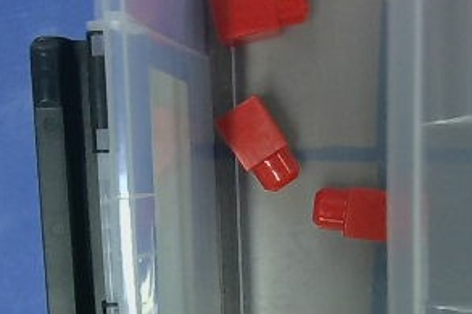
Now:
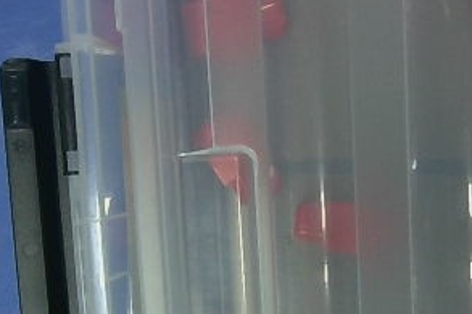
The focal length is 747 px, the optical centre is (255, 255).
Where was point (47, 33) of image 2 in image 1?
[70, 17]
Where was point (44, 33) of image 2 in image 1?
[67, 17]
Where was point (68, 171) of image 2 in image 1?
[97, 149]
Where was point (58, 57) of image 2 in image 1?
[90, 35]
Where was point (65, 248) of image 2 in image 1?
[92, 227]
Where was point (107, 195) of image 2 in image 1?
[136, 174]
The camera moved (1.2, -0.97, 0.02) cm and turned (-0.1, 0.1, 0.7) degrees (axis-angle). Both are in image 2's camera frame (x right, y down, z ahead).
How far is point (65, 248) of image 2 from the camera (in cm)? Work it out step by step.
Match in image 1: (92, 227)
Lens distortion: small
With the camera's turn undone = (92, 227) rotated by (0.1, -0.1, -0.7) degrees = (90, 228)
Shift in x = 90 - 65 = 25 px
Pixels from centre = 90 - 255 = -165 px
Depth = (focal length · move right - pixels from centre · move ahead) / shift = (747 · 1.2 - (-165) · 0.02) / 25 = (896.4 - (-3.3)) / 25 = 899.7 / 25 = 36.0 cm
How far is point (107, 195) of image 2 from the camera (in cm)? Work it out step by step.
Match in image 1: (136, 174)
Lens distortion: small
With the camera's turn undone = (136, 174) rotated by (0.1, -0.1, -0.7) degrees = (134, 174)
Shift in x = 134 - 107 = 27 px
Pixels from centre = 134 - 255 = -121 px
Depth = (focal length · move right - pixels from centre · move ahead) / shift = (747 · 1.2 - (-121) · 0.02) / 27 = (896.4 - (-2.42)) / 27 = 898.82 / 27 = 33.3 cm
